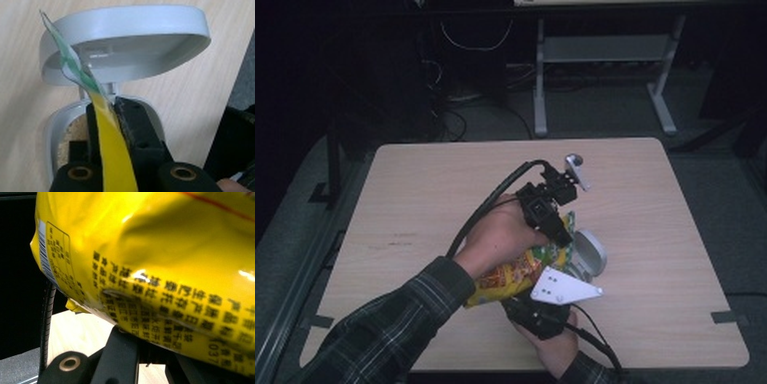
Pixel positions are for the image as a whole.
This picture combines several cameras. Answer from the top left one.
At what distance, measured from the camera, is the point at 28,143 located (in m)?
0.26

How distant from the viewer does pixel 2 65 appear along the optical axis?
0.867 feet

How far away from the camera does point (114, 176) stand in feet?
0.24

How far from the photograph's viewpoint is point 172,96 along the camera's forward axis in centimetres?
31.4

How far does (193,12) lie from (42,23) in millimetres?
192

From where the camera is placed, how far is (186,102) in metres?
0.32

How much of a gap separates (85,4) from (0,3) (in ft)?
0.26

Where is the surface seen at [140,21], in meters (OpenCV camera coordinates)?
(0.004, -0.027, 0.113)

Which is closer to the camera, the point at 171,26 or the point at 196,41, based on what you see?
the point at 171,26

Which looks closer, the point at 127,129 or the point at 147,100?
the point at 127,129

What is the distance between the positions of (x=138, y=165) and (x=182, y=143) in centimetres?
23.5

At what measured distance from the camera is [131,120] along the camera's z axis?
11.4 cm

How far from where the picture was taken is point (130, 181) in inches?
2.94

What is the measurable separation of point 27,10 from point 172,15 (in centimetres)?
20.0

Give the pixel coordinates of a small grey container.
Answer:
(63, 140)

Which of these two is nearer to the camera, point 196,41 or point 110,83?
point 196,41

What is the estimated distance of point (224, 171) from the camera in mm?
346

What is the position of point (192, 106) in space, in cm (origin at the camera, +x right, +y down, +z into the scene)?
(6.4, 1.1, 32.0)
